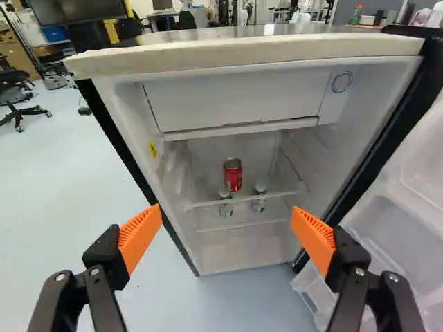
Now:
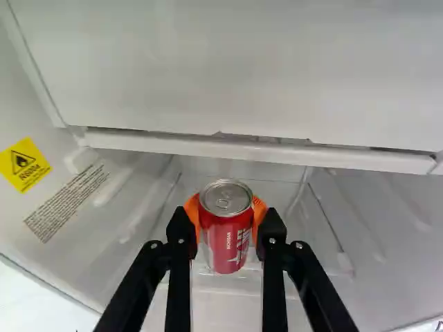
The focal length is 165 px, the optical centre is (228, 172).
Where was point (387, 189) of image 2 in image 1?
[313, 137]
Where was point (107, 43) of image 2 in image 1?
[184, 100]
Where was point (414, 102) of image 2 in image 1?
[294, 99]
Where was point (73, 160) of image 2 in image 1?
[160, 147]
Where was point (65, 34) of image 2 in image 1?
[168, 99]
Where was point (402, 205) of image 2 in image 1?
[319, 143]
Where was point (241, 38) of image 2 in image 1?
[229, 92]
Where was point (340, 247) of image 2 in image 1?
[299, 178]
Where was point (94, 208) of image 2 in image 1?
[168, 172]
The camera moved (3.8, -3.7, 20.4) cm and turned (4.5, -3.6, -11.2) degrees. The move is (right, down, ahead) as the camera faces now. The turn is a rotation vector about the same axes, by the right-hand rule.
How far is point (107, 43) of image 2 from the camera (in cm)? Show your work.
In image 1: (184, 100)
Lens distortion: small
With the camera's turn undone = (184, 100) rotated by (-4.5, 3.6, 11.2) degrees = (209, 110)
Shift in x = 209 - 107 = 102 px
Pixels from centre = 209 - 228 = -19 px
Depth = (focal length * move right - pixels from centre * move ahead) / shift = (165 * 3.8 - (-19) * 20.4) / 102 = (627 - (-387.6)) / 102 = 1014.6 / 102 = 9.9 cm
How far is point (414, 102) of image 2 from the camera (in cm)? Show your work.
In image 1: (294, 99)
Lens distortion: too large to triangulate
Estimated depth: about 11.3 cm
